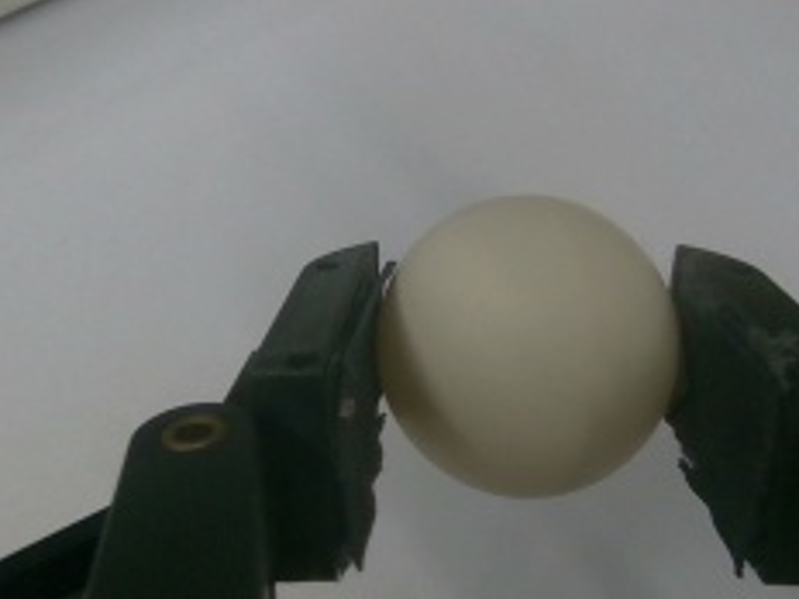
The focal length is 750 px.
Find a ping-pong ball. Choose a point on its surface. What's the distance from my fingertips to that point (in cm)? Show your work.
Where the fingertips would meet: pixel (509, 311), depth ≈ 11.2 cm
Ping-pong ball: pixel (528, 328), depth ≈ 8.9 cm
Forward = object depth - fingertip depth = 8.9 - 11.2 = -2.3 cm
Right of the fingertips ≈ 0.1 cm
Down from the fingertips ≈ 0.1 cm
Distance = √(forward² + right² + down²) = √((-2.3)² + 0.1² + 0.1²) = 2.3 cm
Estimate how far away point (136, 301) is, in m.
0.23
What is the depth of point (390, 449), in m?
0.21
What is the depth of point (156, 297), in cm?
22.9
